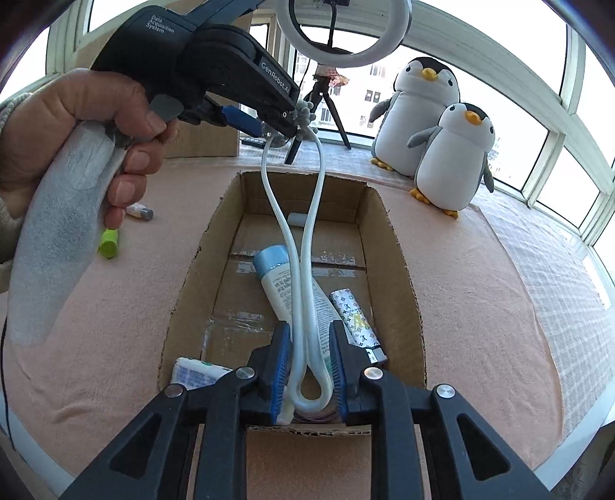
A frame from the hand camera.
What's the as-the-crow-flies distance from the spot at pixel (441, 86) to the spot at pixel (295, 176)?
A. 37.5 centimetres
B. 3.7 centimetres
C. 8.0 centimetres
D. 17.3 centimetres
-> A
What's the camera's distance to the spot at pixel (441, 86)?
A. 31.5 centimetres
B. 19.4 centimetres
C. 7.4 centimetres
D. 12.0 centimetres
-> A
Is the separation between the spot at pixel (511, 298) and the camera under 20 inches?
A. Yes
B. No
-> A
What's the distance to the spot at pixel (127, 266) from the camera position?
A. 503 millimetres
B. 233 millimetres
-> B
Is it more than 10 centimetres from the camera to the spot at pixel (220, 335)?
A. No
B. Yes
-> B
